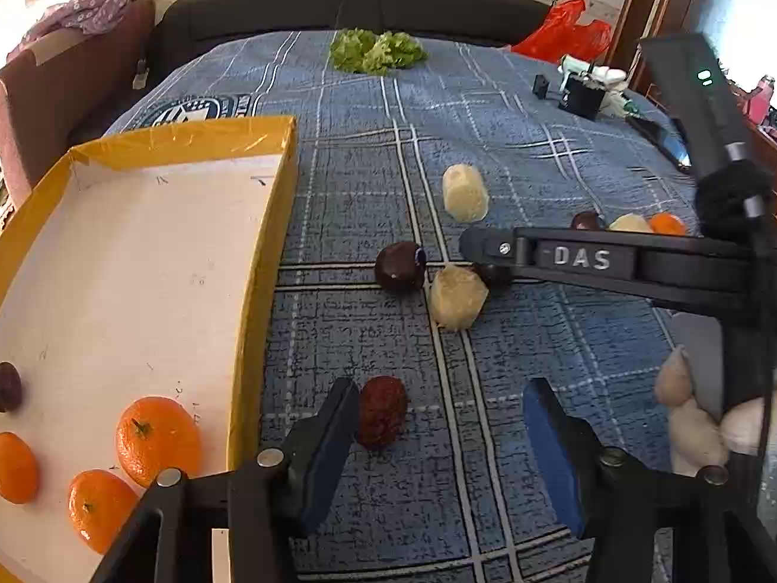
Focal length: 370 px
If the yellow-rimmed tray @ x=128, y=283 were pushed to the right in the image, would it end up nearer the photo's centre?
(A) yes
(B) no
A
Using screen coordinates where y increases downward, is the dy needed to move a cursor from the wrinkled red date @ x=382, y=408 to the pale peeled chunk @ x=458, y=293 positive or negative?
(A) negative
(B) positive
A
